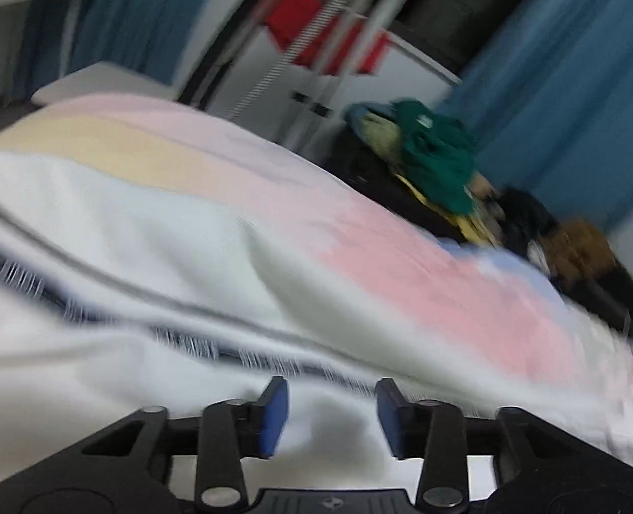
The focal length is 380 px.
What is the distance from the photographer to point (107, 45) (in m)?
1.286

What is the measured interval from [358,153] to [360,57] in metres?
0.426

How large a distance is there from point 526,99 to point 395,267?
5.097ft

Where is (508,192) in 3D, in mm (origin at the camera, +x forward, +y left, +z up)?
(1485, -820, 293)

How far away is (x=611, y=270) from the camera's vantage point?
1595 mm

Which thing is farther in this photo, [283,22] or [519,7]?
[519,7]

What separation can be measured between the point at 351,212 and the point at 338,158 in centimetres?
99.3

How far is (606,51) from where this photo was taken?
1.196 metres

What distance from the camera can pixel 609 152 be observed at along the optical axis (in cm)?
152.0

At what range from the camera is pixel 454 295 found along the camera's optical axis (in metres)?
0.394

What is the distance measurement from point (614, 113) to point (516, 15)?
72.0cm

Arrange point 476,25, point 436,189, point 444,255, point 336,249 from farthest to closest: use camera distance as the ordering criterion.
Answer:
point 476,25
point 436,189
point 444,255
point 336,249

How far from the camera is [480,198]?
150.8 cm

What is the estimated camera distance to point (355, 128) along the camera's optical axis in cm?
135.6

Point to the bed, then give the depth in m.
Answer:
(432, 267), 0.406 m

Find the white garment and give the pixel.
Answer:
(90, 247)

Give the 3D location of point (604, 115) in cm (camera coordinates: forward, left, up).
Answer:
(140.1, -140.5, 75.7)

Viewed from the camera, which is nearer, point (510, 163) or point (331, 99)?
point (331, 99)

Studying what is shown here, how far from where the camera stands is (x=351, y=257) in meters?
0.334
